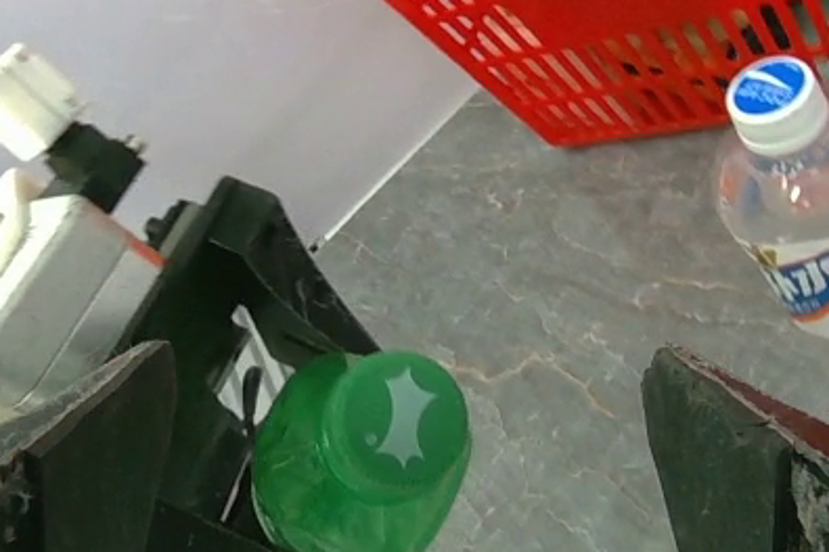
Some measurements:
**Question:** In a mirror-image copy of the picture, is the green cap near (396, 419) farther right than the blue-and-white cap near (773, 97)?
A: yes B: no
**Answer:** A

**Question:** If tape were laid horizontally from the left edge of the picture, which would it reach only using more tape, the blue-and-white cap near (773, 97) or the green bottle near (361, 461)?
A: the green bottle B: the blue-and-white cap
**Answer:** B

